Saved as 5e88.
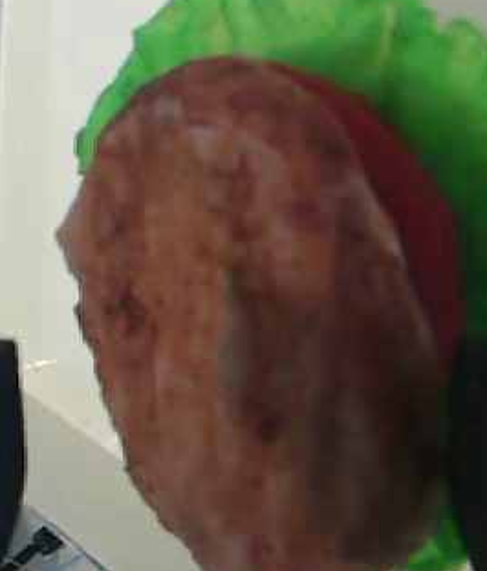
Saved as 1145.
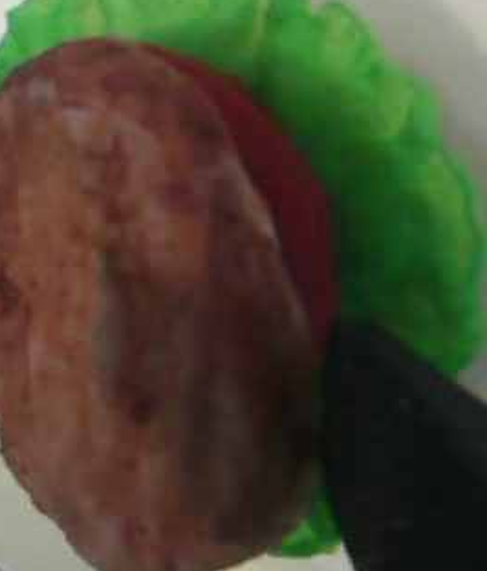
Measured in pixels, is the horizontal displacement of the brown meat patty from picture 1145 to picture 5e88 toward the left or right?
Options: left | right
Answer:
right
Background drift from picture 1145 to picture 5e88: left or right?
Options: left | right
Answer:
right
